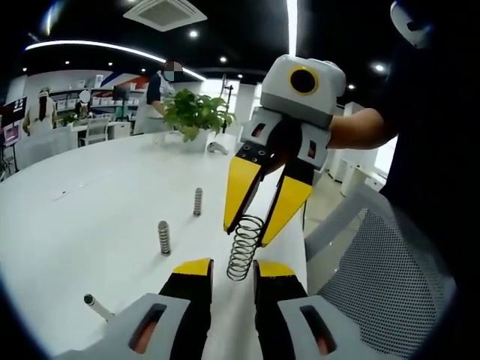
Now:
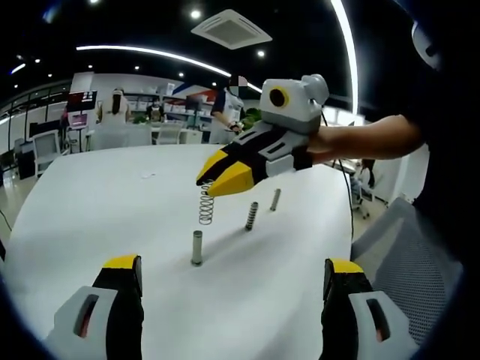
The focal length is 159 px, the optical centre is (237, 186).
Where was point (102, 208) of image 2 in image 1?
out of view
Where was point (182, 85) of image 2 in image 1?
[111, 75]
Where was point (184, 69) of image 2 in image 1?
[114, 57]
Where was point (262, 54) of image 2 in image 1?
[194, 34]
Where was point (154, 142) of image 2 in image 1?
[82, 143]
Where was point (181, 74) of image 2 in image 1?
[110, 63]
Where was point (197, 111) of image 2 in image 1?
[125, 100]
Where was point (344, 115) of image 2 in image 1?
hidden
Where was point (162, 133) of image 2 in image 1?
[90, 130]
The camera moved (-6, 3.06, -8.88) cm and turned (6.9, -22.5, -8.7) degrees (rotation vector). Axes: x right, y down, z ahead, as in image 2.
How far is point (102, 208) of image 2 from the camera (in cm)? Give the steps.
Match in image 1: out of view, so can't triangulate
Depth by eye ≈ 25.1 cm
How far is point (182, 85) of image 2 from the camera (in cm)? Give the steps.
Match in image 1: (111, 75)
Lens distortion: too large to triangulate
Depth by eye ≈ 443.9 cm
